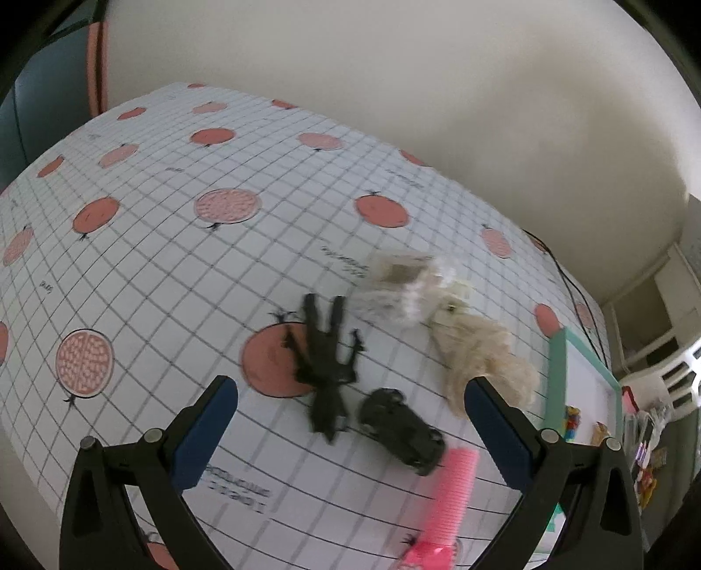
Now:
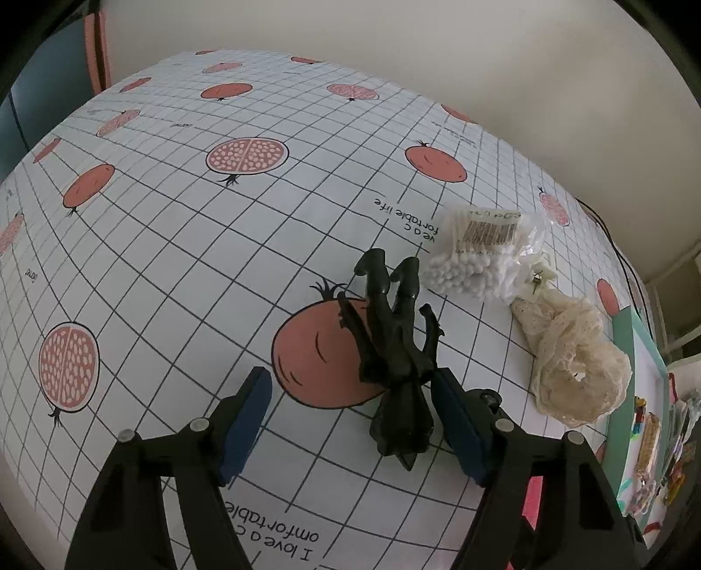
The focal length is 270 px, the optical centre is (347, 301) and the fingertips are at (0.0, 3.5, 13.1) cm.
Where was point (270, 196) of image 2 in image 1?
[243, 243]
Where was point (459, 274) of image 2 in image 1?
[375, 306]
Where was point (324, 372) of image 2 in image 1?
[276, 372]
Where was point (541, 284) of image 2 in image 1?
[457, 311]
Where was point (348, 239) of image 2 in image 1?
[299, 279]
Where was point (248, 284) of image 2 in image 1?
[226, 310]
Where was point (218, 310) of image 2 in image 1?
[204, 327]
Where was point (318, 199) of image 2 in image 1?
[279, 247]
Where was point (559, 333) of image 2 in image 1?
[467, 350]
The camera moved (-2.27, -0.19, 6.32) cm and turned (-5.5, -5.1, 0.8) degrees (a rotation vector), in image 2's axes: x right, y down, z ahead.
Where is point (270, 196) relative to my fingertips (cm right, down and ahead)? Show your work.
Same point in image 1: (243, 243)
Lens distortion: too large to triangulate
Depth ~ 17.8 cm
Right of the camera ~ -5.5 cm
Down from the camera ~ -7.5 cm
Offset = (right, down, depth) - fingertips = (-5.5, -7.5, 17.8) - (0.0, 3.5, 13.1) = (-5.5, -11.0, 4.7) cm
Would the fingertips close on that exact spot? no
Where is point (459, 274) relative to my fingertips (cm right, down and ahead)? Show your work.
Same point in image 1: (375, 306)
Lens distortion: too large to triangulate
Depth ~ 14.5 cm
Right of the camera ~ 6.4 cm
Down from the camera ~ -1.5 cm
Offset = (right, down, depth) - fingertips = (6.4, -1.5, 14.5) - (0.0, 3.5, 13.1) = (6.4, -5.0, 1.4) cm
Would the fingertips close on that exact spot? no
